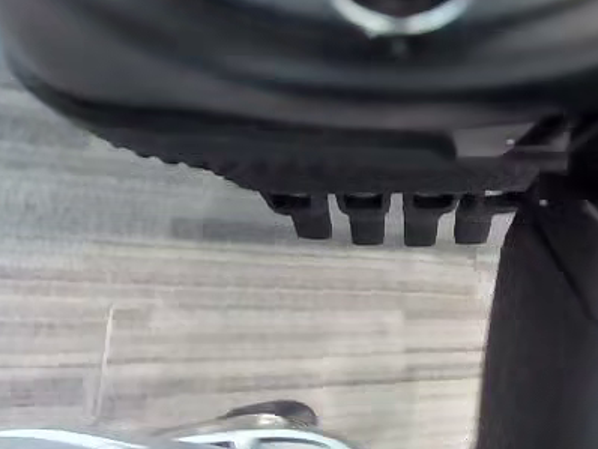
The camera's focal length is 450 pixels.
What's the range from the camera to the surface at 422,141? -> 0.06 meters
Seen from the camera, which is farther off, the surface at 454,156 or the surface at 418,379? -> the surface at 418,379
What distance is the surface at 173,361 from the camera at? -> 0.57 meters
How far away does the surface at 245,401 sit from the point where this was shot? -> 0.56 meters
